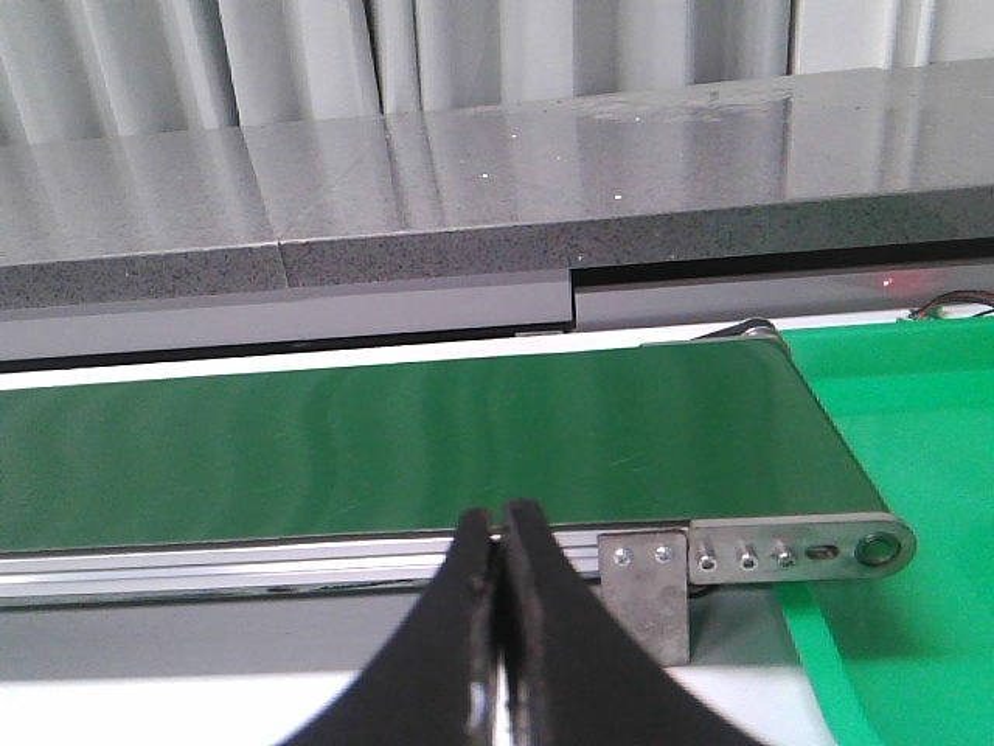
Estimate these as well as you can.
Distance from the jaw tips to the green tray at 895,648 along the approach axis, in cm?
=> Approx. 15.5 centimeters.
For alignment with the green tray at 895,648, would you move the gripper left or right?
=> Right.
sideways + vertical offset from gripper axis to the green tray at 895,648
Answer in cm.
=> 16.0 centimeters right; 15.1 centimeters down.
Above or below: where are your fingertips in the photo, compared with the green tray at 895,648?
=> Above.
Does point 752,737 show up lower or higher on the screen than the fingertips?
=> Lower.
